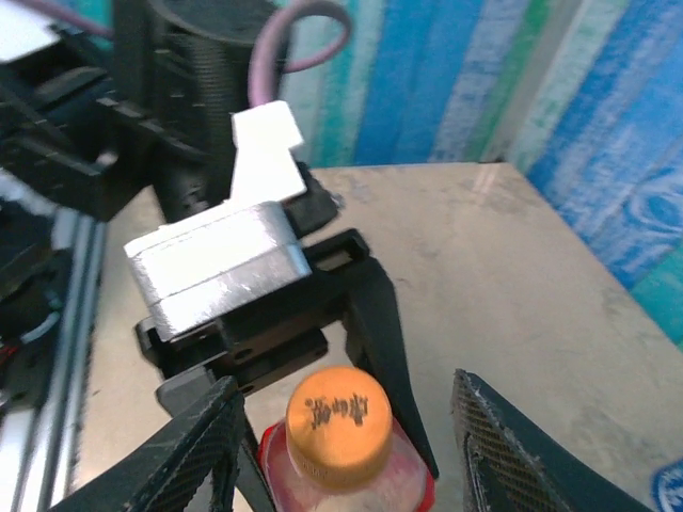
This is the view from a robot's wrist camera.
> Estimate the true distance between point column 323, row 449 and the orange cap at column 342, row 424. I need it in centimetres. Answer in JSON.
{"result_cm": 0.8}
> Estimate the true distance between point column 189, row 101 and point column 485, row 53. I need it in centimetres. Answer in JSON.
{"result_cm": 67.6}
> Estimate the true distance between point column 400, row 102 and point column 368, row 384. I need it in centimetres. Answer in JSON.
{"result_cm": 69.3}
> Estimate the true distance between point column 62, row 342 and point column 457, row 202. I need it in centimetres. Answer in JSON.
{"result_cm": 58.3}
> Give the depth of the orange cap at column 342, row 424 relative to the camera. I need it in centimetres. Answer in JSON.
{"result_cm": 11.0}
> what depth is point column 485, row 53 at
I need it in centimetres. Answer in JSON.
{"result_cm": 70.6}
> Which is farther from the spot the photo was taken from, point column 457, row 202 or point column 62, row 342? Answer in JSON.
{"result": "point column 457, row 202"}
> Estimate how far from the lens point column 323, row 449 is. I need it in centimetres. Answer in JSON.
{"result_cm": 10.7}
